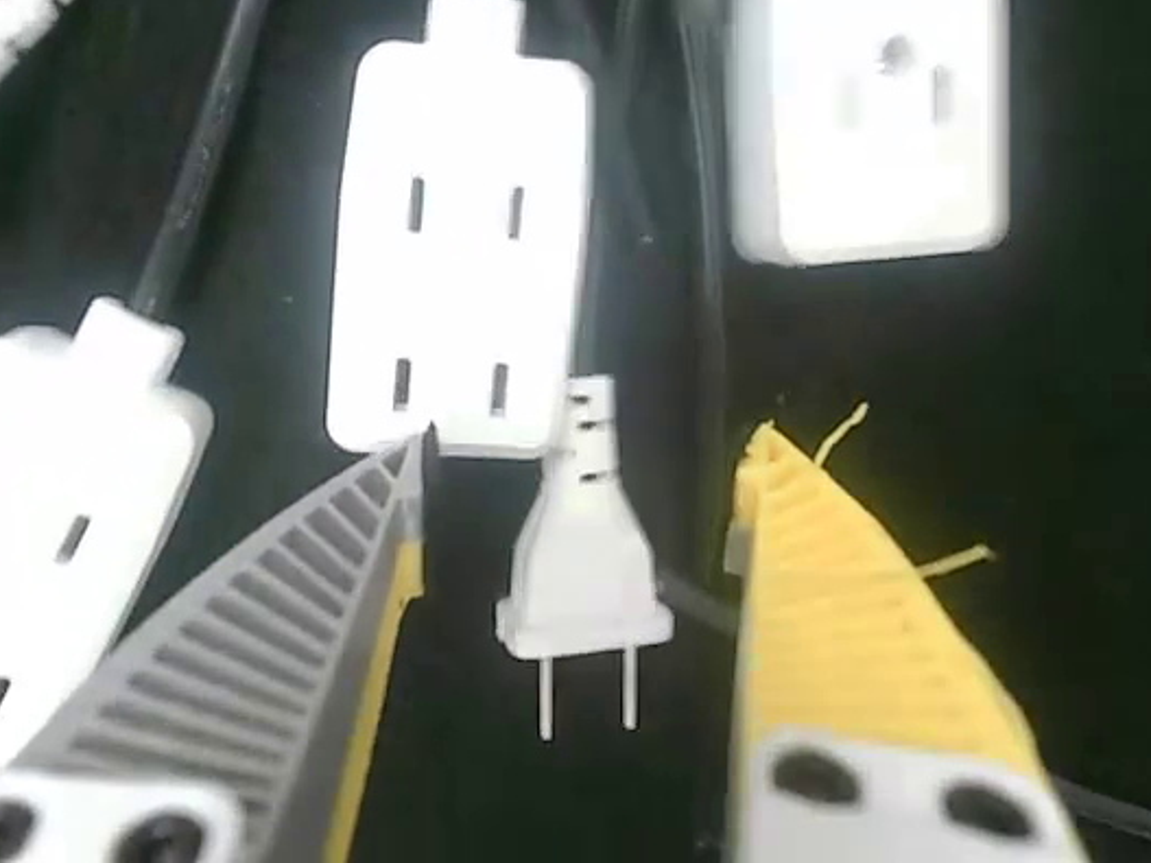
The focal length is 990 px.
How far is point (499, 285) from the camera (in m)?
0.12
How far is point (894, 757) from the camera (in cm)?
7.6
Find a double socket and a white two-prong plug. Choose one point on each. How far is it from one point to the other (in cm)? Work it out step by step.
Double socket: at (457, 265), depth ≈ 11.6 cm
White two-prong plug: at (582, 560), depth ≈ 13.4 cm
Difference across the image ≈ 4.2 cm
Depth difference = 13.4 - 11.6 = 1.8 cm
Straight-line distance = sqrt(difference across the image^2 + depth difference^2) = sqrt(4.2^2 + 1.8^2) = 4.6 cm
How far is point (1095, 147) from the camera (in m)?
0.14
